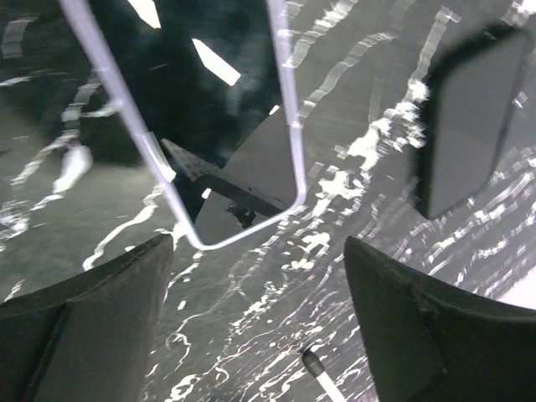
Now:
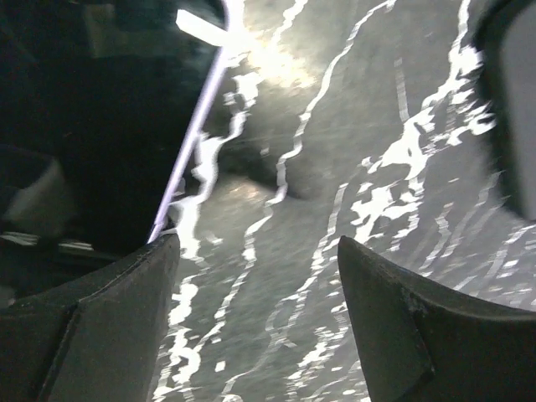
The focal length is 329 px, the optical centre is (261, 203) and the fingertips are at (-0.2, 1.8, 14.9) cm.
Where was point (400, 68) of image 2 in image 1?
[377, 83]
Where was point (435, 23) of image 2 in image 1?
[406, 58]
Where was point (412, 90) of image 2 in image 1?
[380, 101]
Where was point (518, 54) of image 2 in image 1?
[451, 102]
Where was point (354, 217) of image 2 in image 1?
[319, 190]
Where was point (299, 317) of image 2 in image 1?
[255, 270]
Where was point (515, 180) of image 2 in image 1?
[427, 189]
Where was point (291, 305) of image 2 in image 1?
[254, 257]
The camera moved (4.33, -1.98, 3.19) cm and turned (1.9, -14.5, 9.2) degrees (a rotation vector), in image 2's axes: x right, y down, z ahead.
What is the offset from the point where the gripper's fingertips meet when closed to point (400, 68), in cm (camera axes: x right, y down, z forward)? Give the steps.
Match in image 1: (377, 83)
Lens distortion: small
Corrected for the turn = (377, 83) rotated by (-1.9, 14.5, -9.2) degrees = (456, 55)
Parallax in x = 456 - 400 = 56 px
Pixels from centre = 456 - 261 = 195 px
Depth = (focal length * move right - pixels from centre * move ahead) / parallax = (329 * 4.33 - 195 * 3.19) / 56 = (1424.57 - 622.05) / 56 = 802.52 / 56 = 14.3 cm
Right of the camera = (x - centre x) * depth / focal length = (400 - 261) * 14.3 / 329 = 6.0 cm
Down from the camera = (y - centre y) * depth / focal length = (68 - 203) * 14.3 / 329 = -5.9 cm
Offset = (right, down, depth) - fingertips = (6.0, -5.9, 14.3) - (-0.2, 1.8, 14.9) = (6.2, -7.7, -0.6) cm
Between the fingers? no
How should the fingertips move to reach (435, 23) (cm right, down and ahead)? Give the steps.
Match in image 1: (406, 58)
Lens distortion: small
Corrected for the turn = (406, 58) rotated by (-1.9, 14.5, -9.2) degrees = (487, 19)
Parallax in x = 487 - 435 = 52 px
Pixels from centre = 487 - 261 = 226 px
Depth = (focal length * move right - pixels from centre * move ahead) / parallax = (329 * 4.33 - 226 * 3.19) / 52 = (1424.57 - 720.94) / 52 = 703.63 / 52 = 13.5 cm
Right of the camera = (x - centre x) * depth / focal length = (435 - 261) * 13.5 / 329 = 7.1 cm
Down from the camera = (y - centre y) * depth / focal length = (23 - 203) * 13.5 / 329 = -7.4 cm
Offset = (right, down, depth) - fingertips = (7.1, -7.4, 13.5) - (-0.2, 1.8, 14.9) = (7.3, -9.2, -1.4) cm
Between the fingers? no
